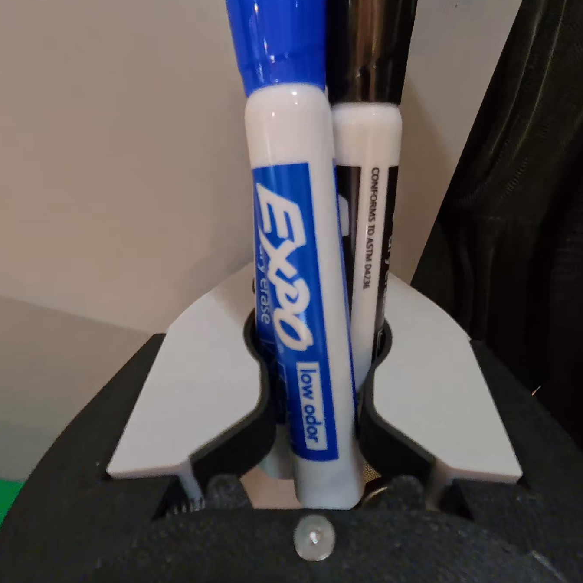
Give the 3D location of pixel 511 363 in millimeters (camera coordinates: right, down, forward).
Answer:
(185, 60, 274)

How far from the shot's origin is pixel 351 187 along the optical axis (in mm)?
75

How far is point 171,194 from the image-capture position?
0.542ft

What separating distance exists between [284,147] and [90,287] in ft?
0.457

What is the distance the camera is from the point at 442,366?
3.22 inches

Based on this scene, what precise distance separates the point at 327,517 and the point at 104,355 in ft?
0.508

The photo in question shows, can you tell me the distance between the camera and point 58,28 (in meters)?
0.147

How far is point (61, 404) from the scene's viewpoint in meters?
0.176

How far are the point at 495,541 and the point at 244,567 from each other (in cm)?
3.5

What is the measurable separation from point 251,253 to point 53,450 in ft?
0.394

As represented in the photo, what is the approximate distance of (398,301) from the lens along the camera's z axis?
10.5 centimetres

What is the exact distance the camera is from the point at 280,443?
0.096m

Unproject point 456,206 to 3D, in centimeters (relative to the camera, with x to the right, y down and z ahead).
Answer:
(13.6, -6.9, 27.5)

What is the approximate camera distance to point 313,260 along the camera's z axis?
69 millimetres

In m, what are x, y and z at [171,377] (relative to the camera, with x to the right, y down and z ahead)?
(-0.027, 0.020, 0.084)

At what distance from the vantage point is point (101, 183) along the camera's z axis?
0.160 metres

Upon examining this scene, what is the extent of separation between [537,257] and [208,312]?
10.09 inches

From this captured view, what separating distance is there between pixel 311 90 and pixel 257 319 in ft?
0.177
